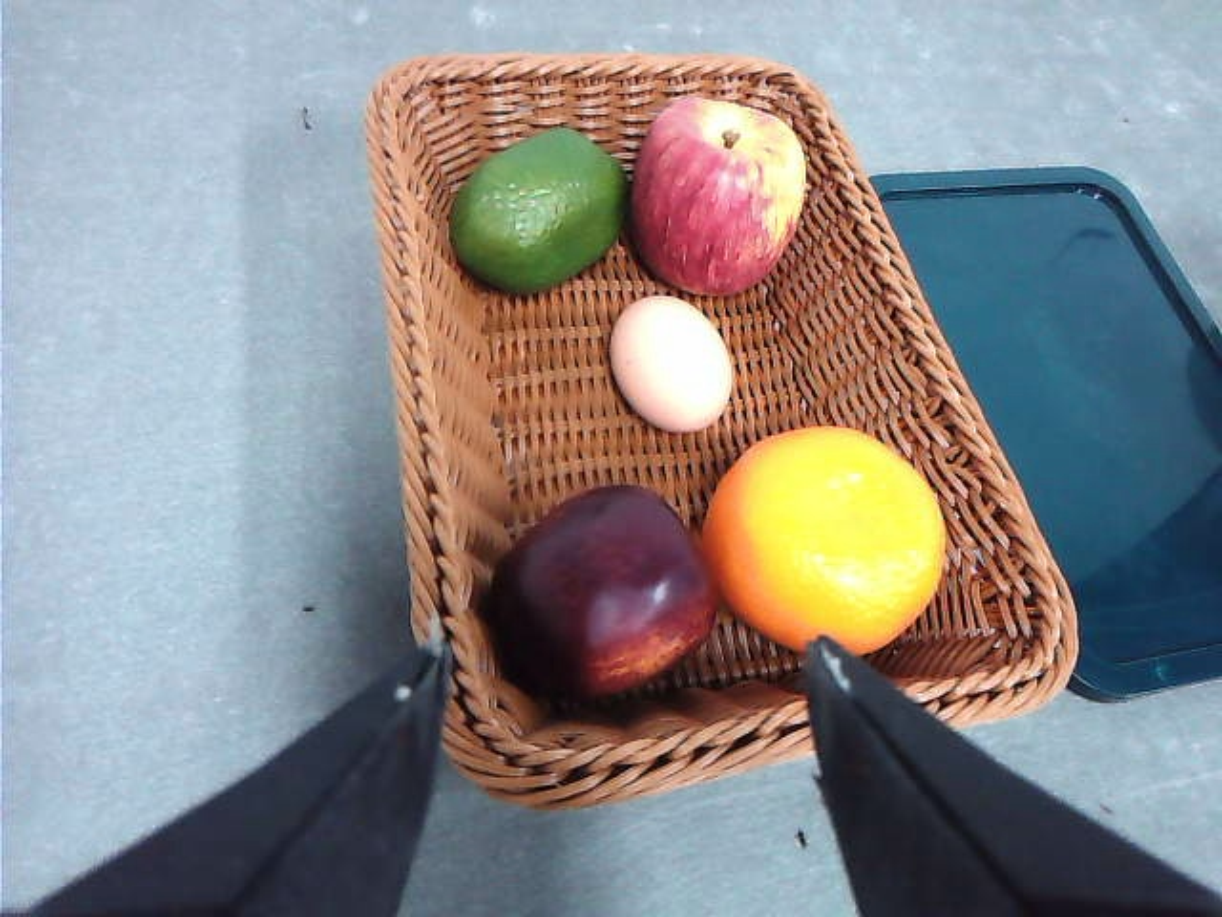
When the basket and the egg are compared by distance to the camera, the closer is the basket.
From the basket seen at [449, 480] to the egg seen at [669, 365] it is 3.8 inches.
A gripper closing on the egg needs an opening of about 1.8 inches.
